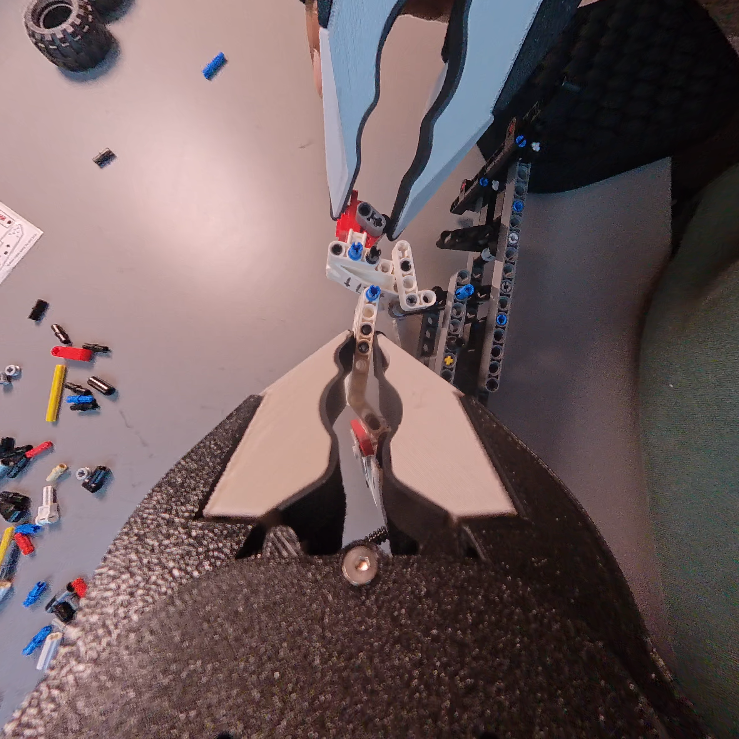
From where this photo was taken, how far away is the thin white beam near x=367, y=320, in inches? 5.4
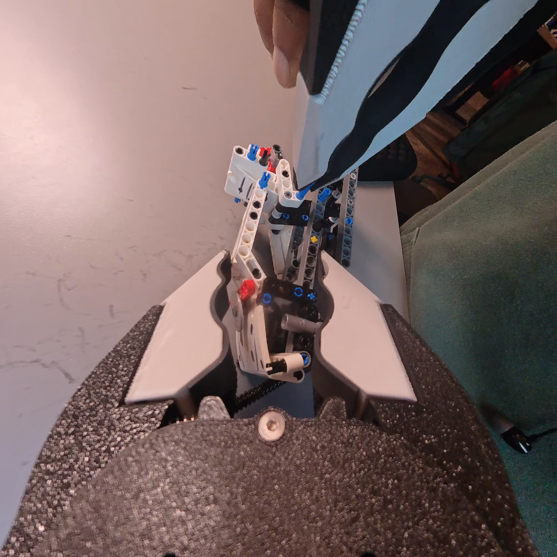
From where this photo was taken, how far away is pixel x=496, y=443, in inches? 6.4
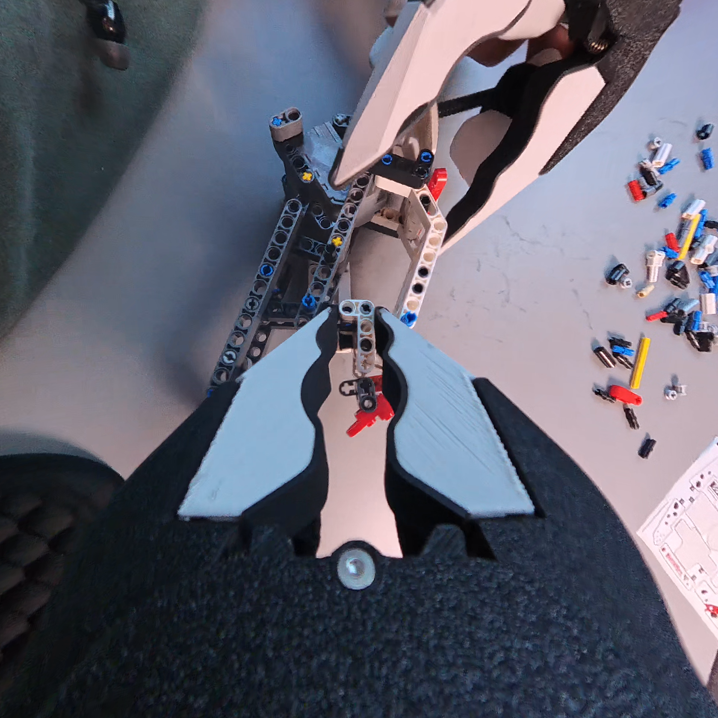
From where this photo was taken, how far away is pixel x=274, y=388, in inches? 3.7
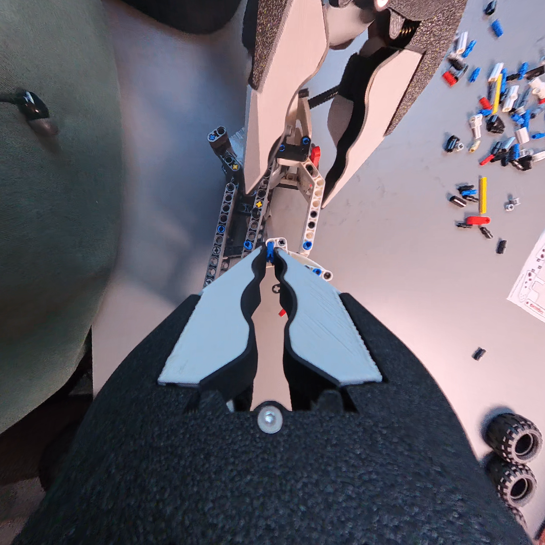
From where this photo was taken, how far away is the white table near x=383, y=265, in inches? 10.0
